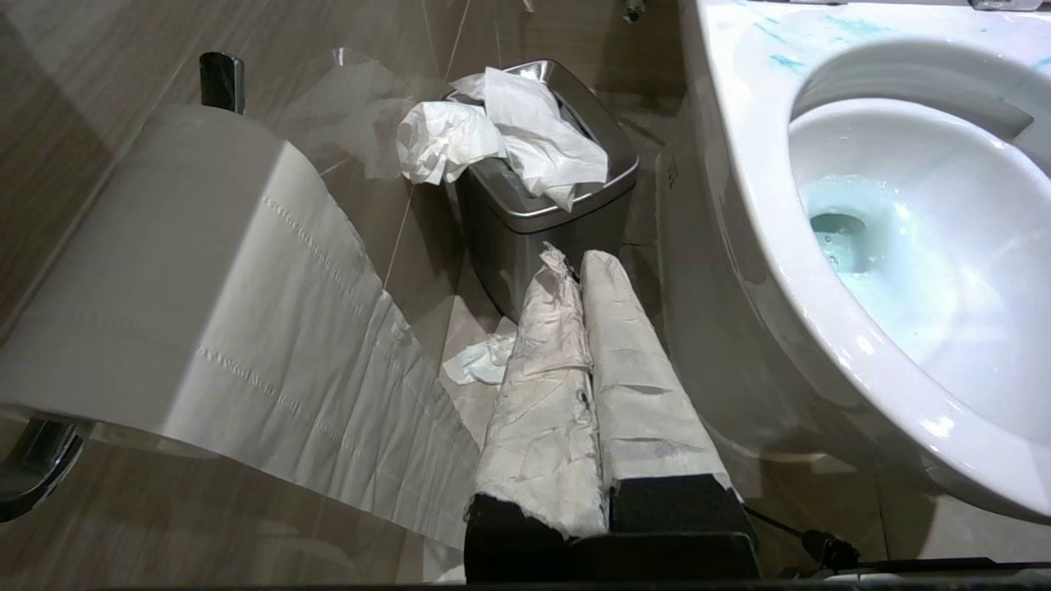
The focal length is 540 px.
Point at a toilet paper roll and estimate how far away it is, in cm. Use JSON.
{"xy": [164, 270], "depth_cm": 15.0}
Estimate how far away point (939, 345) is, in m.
0.511
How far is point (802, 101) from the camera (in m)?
0.504
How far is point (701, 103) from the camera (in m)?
0.497
